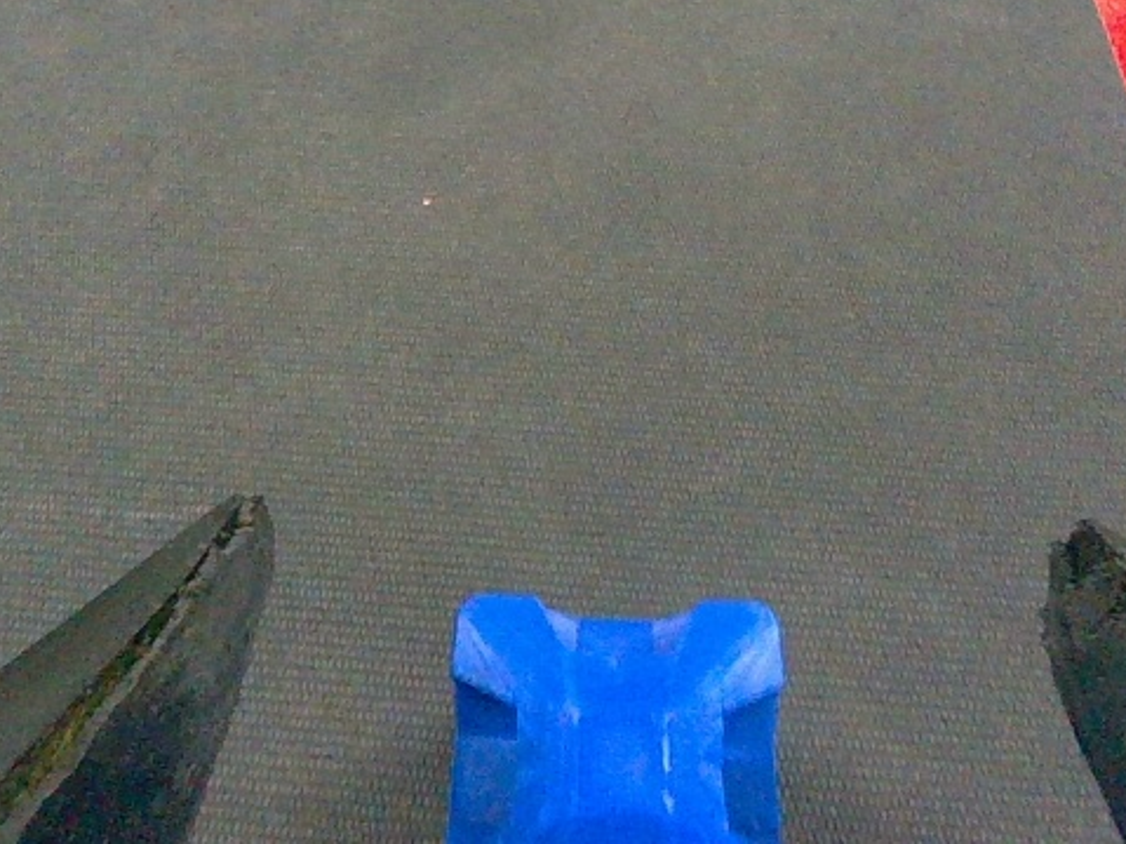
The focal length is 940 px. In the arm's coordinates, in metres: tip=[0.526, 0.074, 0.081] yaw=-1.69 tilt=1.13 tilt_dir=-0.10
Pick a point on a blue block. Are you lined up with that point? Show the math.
Blue block: at (605, 732)
Going straight down, the gripper lands at: (645, 602)
Error right in the picture ≈ -0.005 m
Error up in the picture ≈ -0.018 m
Picture right, in the arm's axes = (cos(yaw), sin(yaw)) = (cos(-1.69), sin(-1.69)) = (-0.119, -0.993)
Picture up, in the arm's axes = (-sin(yaw), cos(yaw)) = (0.993, -0.119)
Move = error right * picture right + error up * picture up = -0.005 * (-0.119, -0.993) + (-0.018) * (0.993, -0.119) = (-0.017, 0.007) m
Target = tip + move = (0.526, 0.074) + (-0.017, 0.007) = (0.509, 0.081) m
Distance to move = sqrt((-0.017)^2 + 0.007^2) = 0.018 m
Lined up (within 0.02 m)? 0.018 < 0.02, so yes
